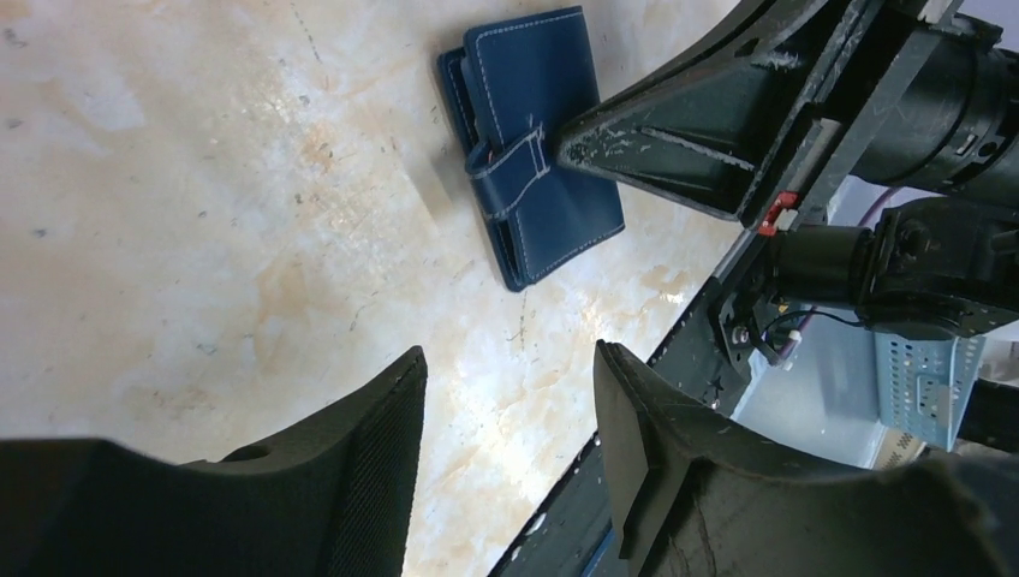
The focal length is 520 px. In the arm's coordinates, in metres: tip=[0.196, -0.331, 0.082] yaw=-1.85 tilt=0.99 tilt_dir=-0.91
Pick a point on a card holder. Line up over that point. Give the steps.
Card holder: pixel (518, 75)
Spot straight below the gripper: (397, 321)
Gap right in the picture ≈ 0.042 m
Gap up in the picture ≈ 0.095 m
Picture right, in the arm's axes = (cos(yaw), sin(yaw)) = (cos(-1.85), sin(-1.85)) = (-0.276, -0.961)
Picture up, in the arm's axes = (-sin(yaw), cos(yaw)) = (0.961, -0.276)
Move = gap right * picture right + gap up * picture up = 0.042 * (-0.276, -0.961) + 0.095 * (0.961, -0.276) = (0.080, -0.067) m
New position = tip + move = (0.196, -0.331) + (0.080, -0.067) = (0.276, -0.398) m
Length of the move = sqrt(0.080^2 + (-0.067)^2) = 0.104 m
Already lined up (within 0.02 m)? 0.104 >= 0.02, so no
